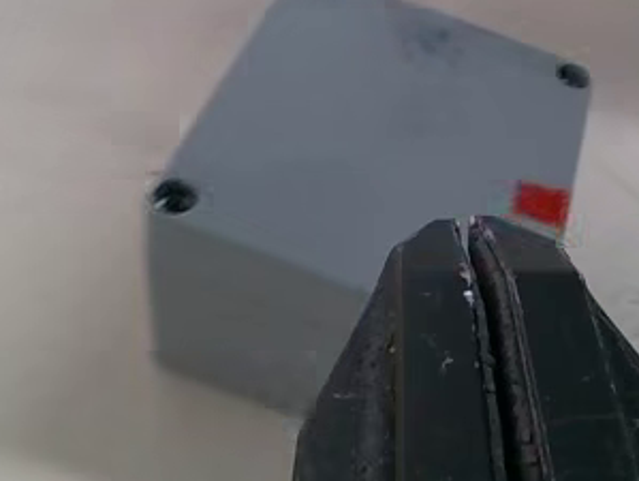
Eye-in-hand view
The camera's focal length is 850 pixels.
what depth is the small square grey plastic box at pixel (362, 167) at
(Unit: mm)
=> 150 mm
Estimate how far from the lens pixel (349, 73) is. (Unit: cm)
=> 16.4 cm
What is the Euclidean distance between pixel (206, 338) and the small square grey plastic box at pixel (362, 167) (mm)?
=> 46 mm
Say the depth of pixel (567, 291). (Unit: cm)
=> 7.3 cm
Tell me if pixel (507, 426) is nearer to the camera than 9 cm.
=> Yes
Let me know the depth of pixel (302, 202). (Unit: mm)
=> 144 mm
